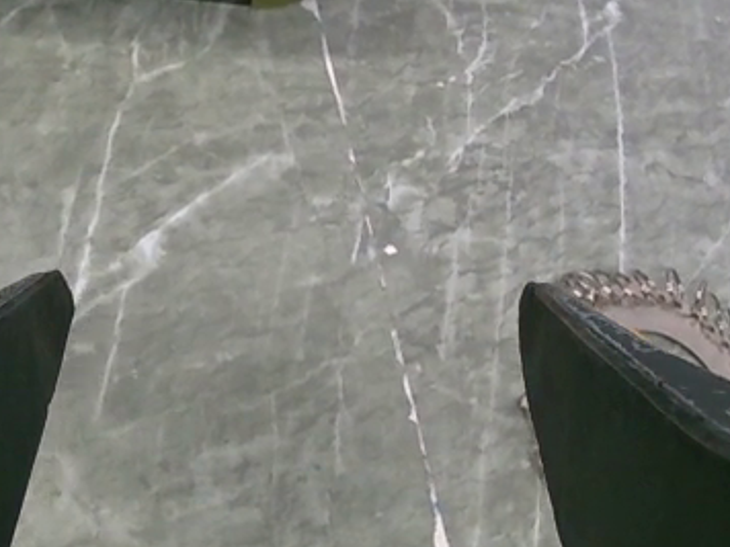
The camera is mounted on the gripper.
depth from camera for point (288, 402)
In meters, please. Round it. 0.36 m
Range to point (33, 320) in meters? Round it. 0.13 m
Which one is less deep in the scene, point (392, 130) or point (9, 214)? point (9, 214)
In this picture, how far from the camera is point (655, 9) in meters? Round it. 0.58 m
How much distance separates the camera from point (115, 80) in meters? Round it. 0.39 m
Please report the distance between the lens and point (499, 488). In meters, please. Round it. 0.38 m
